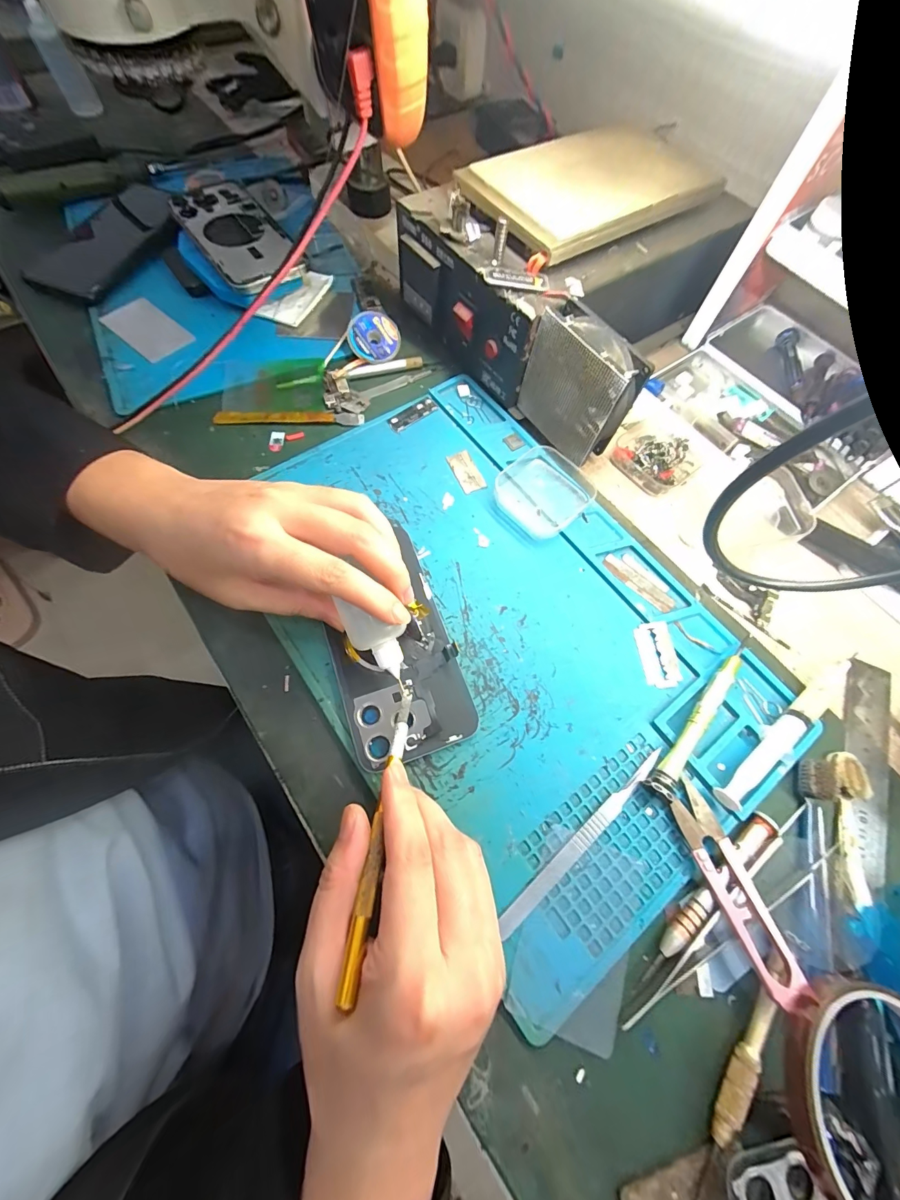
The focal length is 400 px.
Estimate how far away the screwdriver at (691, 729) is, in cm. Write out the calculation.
Edges: (737, 653), (662, 795)
Actual span parallel to the image plane ≈ 10.0 cm
Span in pixels = √((737 − 662)² + (795 − 653)²) = 161 px
Depth = focal length × actual span / span in pixels = 400 × 10.0 / 161 = 24.8 cm
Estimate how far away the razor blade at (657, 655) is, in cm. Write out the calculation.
Edges: (648, 623), (667, 689)
Actual span parallel to the image plane ≈ 4.6 cm
Span in pixels = √((667 − 648)² + (689 − 623)²) = 69 px
Depth = focal length × actual span / span in pixels = 400 × 4.6 / 69 = 26.7 cm
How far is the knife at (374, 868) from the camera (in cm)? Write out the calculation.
Edges: (411, 694), (342, 1015)
Actual span parallel to the image plane ≈ 16.2 cm
Span in pixels = √((411 − 342)² + (1015 − 694)²) = 328 px
Depth = focal length × actual span / span in pixels = 400 × 16.2 / 328 = 19.8 cm
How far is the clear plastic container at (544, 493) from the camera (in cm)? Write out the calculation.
Edges: (511, 462), (570, 524)
Actual span parallel to the image plane ≈ 6.6 cm
Span in pixels = √((570 − 511)² + (524 − 462)²) = 86 px
Depth = focal length × actual span / span in pixels = 400 × 6.6 / 86 = 30.7 cm
